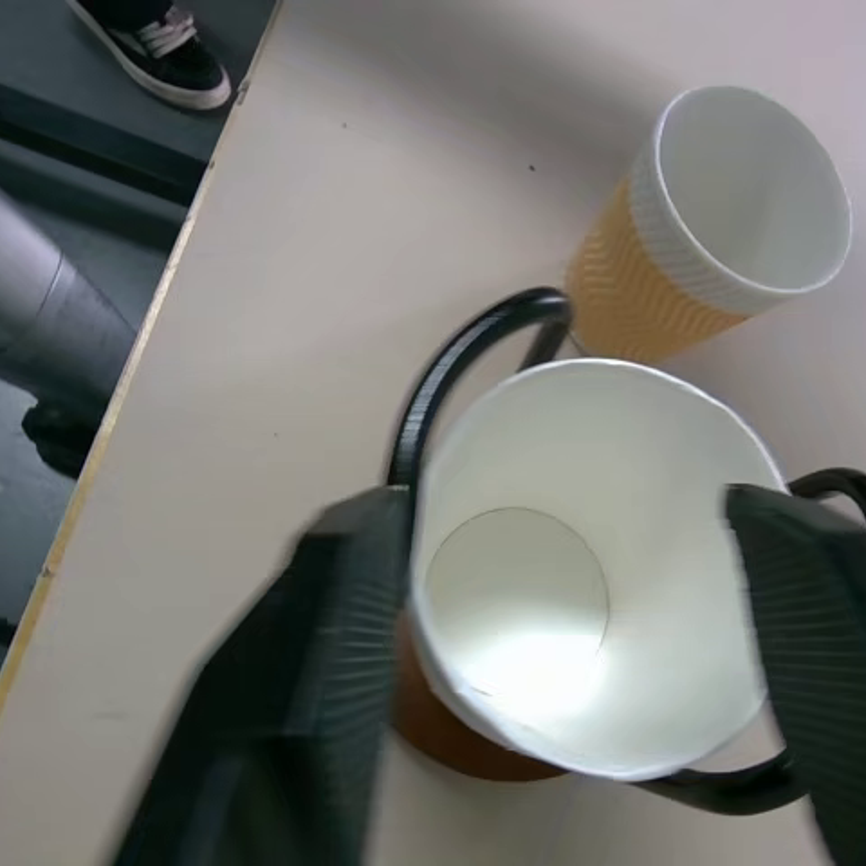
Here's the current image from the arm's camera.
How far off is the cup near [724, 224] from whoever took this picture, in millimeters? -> It's 249 millimeters away.
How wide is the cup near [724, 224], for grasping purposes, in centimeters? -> It's about 6.3 centimeters across.
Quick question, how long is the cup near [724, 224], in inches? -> 3.6 inches end to end.
